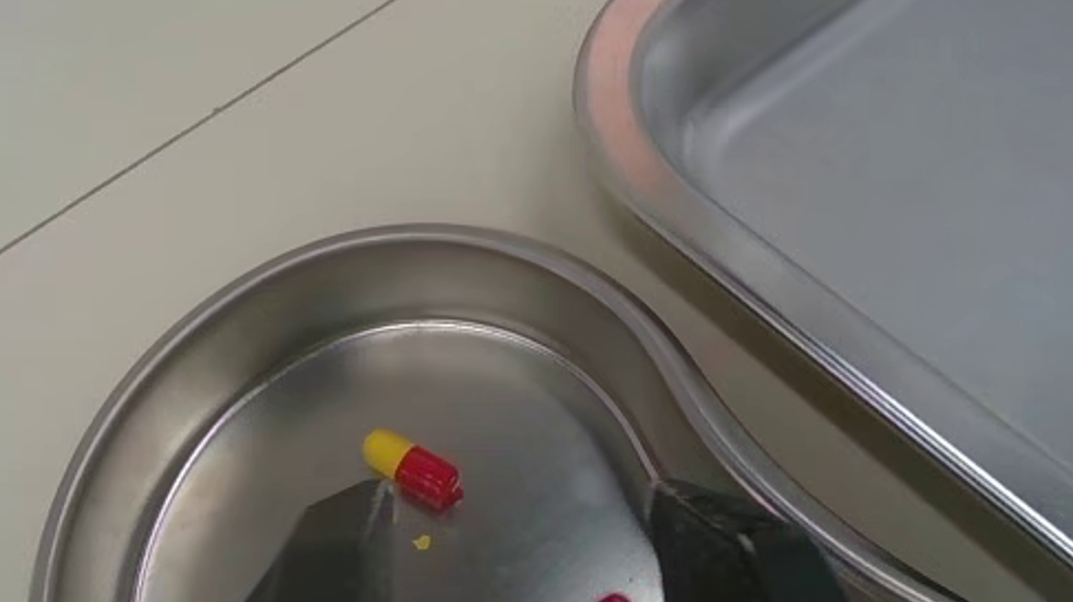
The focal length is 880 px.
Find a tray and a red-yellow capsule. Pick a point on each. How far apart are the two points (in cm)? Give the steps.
Tray: at (477, 342), depth: about 16.4 cm
Red-yellow capsule: at (425, 475), depth: about 14.9 cm
Offset in the image plane: about 2.6 cm
Depth offset = 16.4 - 14.9 = 1.5 cm
Distance = sqrt(offset in the image plane^2 + depth offset^2) = sqrt(2.6^2 + 1.5^2) = 3.0 cm
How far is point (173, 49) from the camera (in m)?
0.22
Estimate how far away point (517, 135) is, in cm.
19.1
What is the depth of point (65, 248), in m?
0.19
